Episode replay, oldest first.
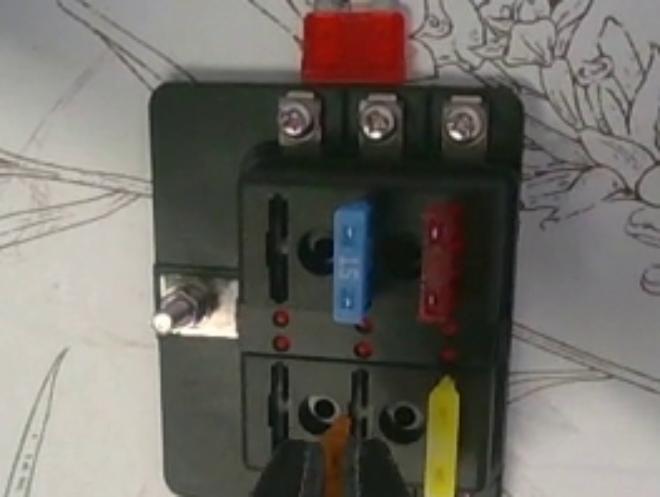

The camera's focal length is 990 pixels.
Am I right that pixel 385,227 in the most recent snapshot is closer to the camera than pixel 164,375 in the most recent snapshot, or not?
yep
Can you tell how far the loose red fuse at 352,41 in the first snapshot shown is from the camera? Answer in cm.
18.3cm
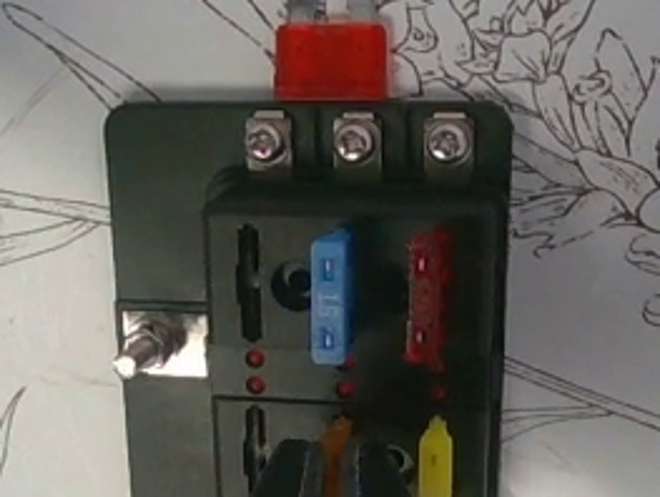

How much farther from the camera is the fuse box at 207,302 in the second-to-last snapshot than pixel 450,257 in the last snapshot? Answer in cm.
4.1cm
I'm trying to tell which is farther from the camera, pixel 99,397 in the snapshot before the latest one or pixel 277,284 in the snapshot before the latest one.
pixel 99,397 in the snapshot before the latest one
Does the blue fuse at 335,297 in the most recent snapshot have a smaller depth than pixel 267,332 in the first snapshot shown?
yep
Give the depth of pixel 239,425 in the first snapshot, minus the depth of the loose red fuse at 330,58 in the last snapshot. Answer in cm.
2.9cm
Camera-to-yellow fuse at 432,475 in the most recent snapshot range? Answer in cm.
15.7cm
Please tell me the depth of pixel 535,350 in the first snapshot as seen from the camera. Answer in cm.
18.8cm
